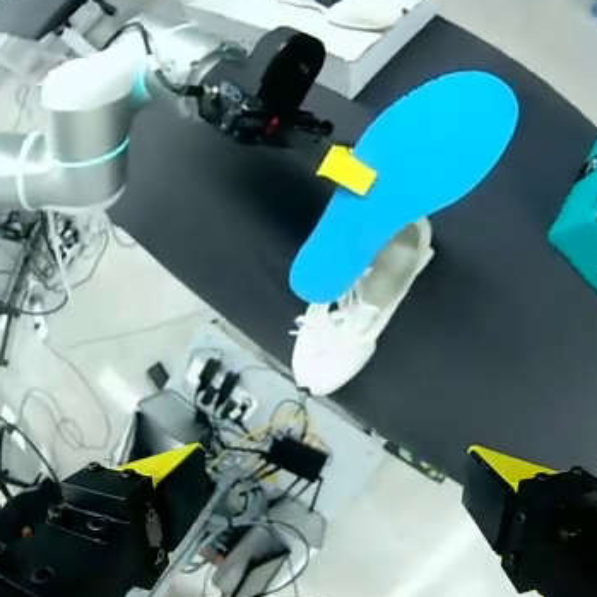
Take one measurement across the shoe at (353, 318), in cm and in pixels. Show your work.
True span ≈ 26.0 cm
Opposite edges: (295, 377), (430, 242)
Span in the image = √((430 − 295)² + (377 − 242)²) = 191 px
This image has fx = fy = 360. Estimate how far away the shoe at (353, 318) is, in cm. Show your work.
Depth = focal length × true span / span in the image = 360 × 26.0 / 191 = 49.0 cm
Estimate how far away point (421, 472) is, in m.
1.30
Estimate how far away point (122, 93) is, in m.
0.25
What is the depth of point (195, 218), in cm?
55.0
